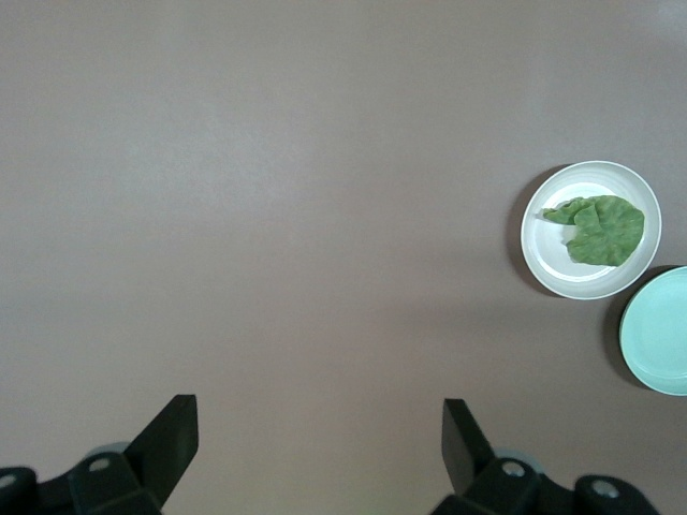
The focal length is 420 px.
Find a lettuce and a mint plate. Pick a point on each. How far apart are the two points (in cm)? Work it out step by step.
Lettuce: pixel (604, 227), depth ≈ 59.5 cm
Mint plate: pixel (657, 333), depth ≈ 62.6 cm
Offset in the image plane ≈ 18.6 cm
Depth offset = 62.6 - 59.5 = 3.1 cm
Distance = √(offset in the image plane² + depth offset²) = √(18.6² + 3.1²) = 18.9 cm
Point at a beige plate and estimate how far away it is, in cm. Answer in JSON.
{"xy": [546, 252], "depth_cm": 61.1}
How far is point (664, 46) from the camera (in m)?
0.57
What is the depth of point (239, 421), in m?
0.66
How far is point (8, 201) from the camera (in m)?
0.61
